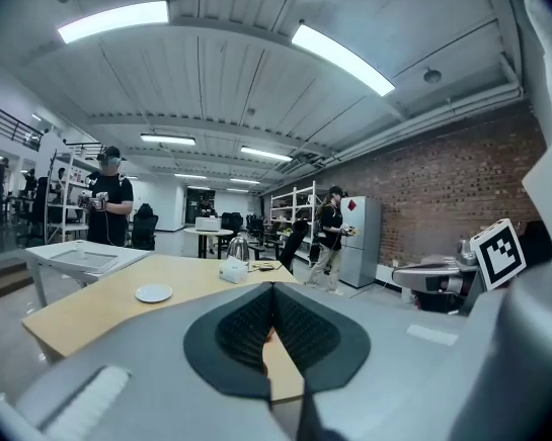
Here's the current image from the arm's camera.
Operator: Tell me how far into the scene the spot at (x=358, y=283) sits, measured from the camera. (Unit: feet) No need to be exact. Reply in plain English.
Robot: From the viewpoint of this photo, the spot at (x=358, y=283) is 7 feet away.
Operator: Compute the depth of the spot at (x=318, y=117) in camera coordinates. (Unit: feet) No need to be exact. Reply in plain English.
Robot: From the viewpoint of this photo, the spot at (x=318, y=117) is 8 feet away.
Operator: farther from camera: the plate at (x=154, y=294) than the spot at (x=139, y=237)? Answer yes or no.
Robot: no
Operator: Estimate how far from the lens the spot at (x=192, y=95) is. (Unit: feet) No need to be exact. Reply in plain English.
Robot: As far as I can tell, the spot at (x=192, y=95) is 6 feet from the camera.
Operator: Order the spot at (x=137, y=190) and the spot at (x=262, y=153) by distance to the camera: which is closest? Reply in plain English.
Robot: Between the spot at (x=137, y=190) and the spot at (x=262, y=153), the one closer to the camera is the spot at (x=262, y=153).
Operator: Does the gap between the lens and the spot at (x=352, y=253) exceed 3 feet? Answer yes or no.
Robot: yes
